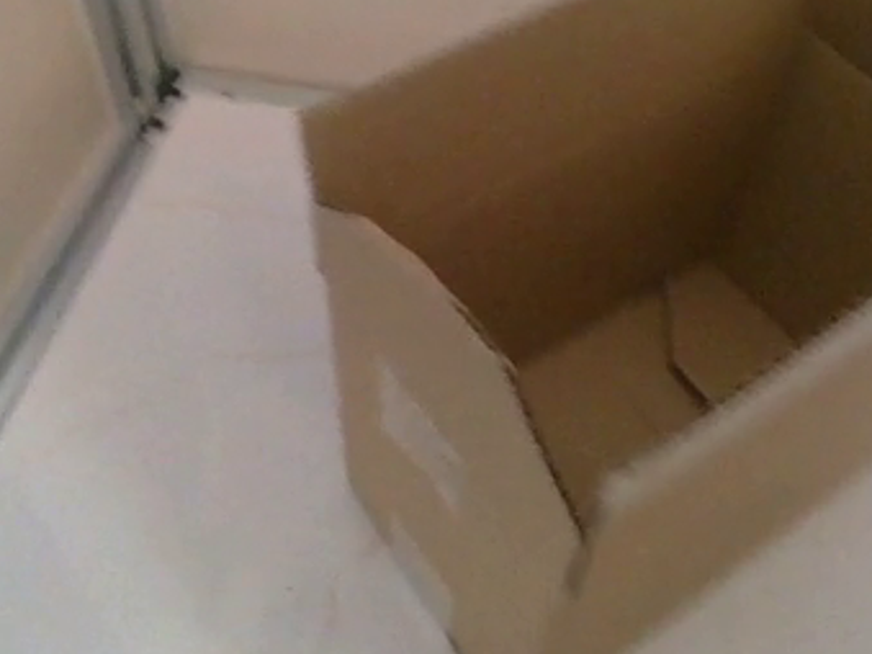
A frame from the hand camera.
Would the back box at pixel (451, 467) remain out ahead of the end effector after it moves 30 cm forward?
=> nope
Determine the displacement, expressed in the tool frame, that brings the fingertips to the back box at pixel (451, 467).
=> 0.4 cm right, 12.4 cm down and 17.7 cm forward
